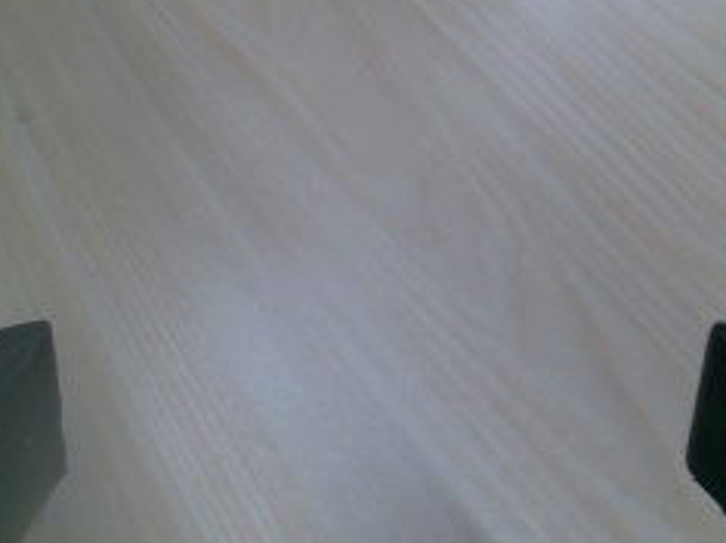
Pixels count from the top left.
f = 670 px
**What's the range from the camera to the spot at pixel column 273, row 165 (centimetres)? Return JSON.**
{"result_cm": 20.9}

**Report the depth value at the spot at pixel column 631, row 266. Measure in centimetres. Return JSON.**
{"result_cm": 19.9}

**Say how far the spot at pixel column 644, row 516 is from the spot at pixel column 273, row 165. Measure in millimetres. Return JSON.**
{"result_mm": 140}

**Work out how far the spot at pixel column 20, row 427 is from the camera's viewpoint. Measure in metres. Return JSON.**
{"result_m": 0.079}

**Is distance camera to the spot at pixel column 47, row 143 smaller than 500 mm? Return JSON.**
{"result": true}

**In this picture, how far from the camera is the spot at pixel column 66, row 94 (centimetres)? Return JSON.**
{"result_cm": 21.8}

